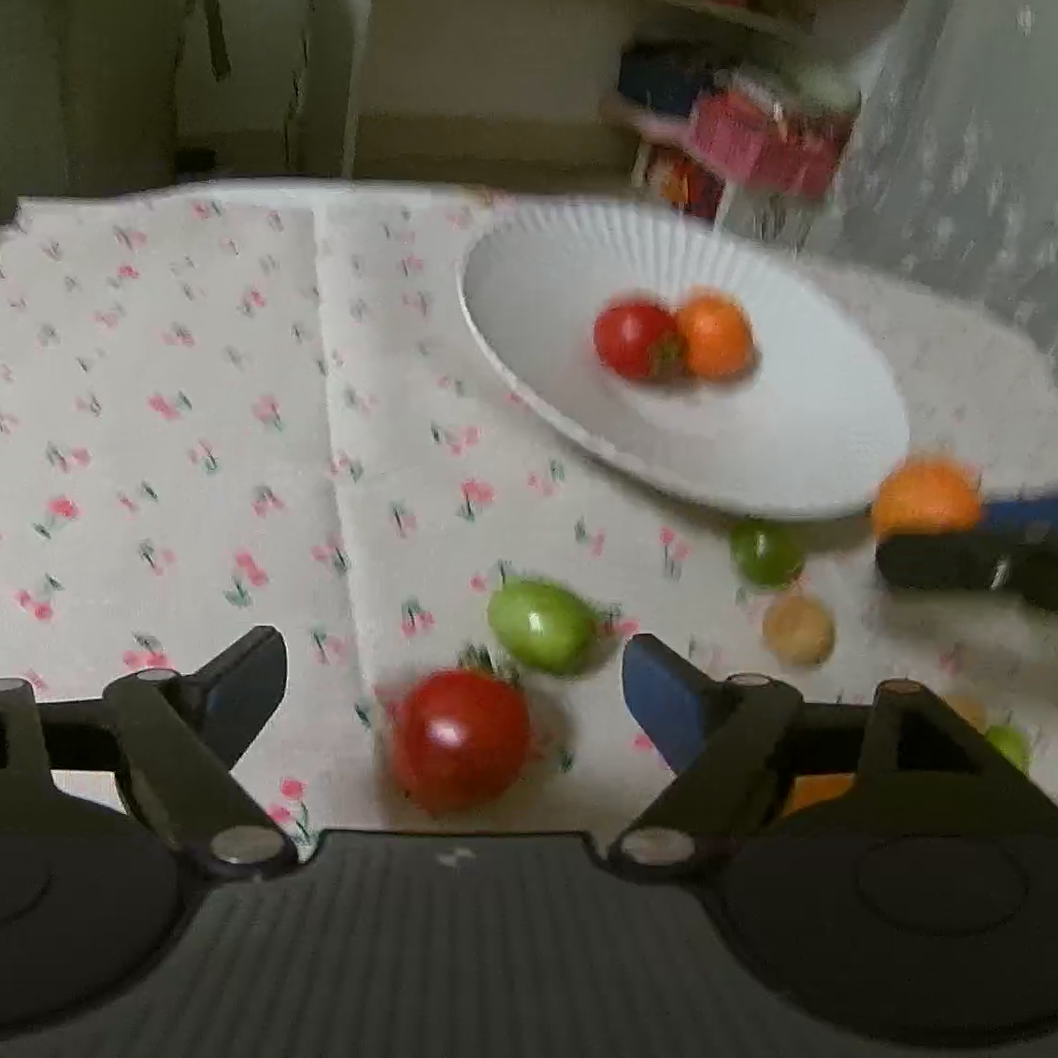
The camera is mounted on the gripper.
| more distant of the white ribbed plate at [800, 439] / the green fruit at [546, 625] | The white ribbed plate |
| the green fruit at [546, 625] aperture needed | 33mm |
